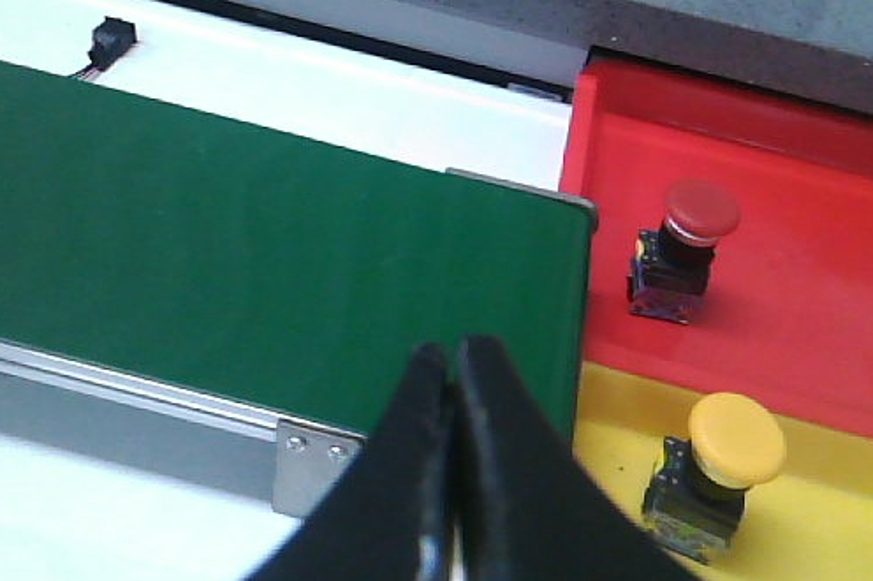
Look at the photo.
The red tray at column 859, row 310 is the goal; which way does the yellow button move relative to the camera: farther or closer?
Farther

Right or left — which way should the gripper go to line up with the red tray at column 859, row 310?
Right

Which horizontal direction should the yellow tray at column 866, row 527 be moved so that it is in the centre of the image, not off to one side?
Left

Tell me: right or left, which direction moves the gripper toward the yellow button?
Right

